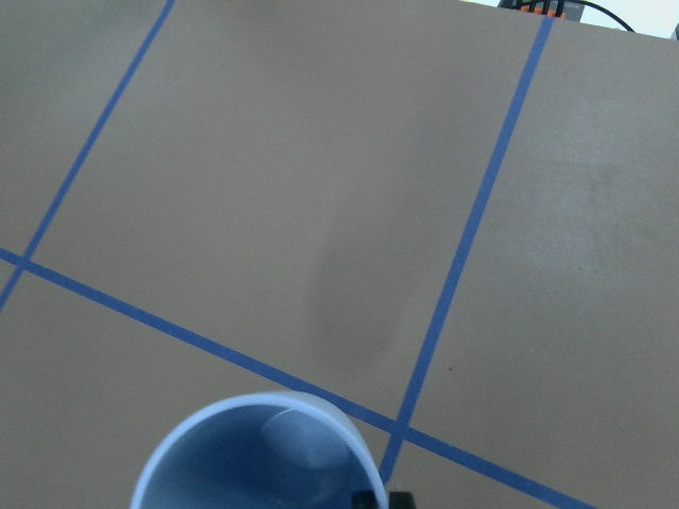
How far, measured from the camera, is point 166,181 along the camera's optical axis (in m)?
0.484

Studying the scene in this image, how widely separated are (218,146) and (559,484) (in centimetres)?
41.0

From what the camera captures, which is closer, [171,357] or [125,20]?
[171,357]

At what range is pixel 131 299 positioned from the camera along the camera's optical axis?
0.449 m

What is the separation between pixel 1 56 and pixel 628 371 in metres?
0.730

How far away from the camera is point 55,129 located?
1.740 feet

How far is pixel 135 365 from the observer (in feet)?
1.405

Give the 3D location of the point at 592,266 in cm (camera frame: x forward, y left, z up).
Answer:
(38.8, -20.0, -1.1)

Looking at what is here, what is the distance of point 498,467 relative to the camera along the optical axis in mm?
354

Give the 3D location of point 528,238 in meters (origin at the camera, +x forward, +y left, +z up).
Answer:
(0.404, -0.156, 0.012)

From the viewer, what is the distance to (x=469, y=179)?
43.0 centimetres

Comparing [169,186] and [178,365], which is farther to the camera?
[169,186]

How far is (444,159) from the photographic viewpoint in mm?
440

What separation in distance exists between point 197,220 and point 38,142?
22.1 cm

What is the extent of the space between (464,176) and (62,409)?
408mm

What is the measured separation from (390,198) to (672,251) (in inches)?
8.89

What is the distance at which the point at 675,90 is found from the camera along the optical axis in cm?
42.3

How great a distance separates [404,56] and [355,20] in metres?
0.071

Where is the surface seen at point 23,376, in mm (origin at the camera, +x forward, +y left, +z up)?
(443, 287, -113)

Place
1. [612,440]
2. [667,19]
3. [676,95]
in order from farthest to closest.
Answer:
[667,19] → [676,95] → [612,440]

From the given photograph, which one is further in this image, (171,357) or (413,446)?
(171,357)

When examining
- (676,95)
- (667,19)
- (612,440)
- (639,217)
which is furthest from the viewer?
(667,19)

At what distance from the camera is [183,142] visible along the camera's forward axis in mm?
495
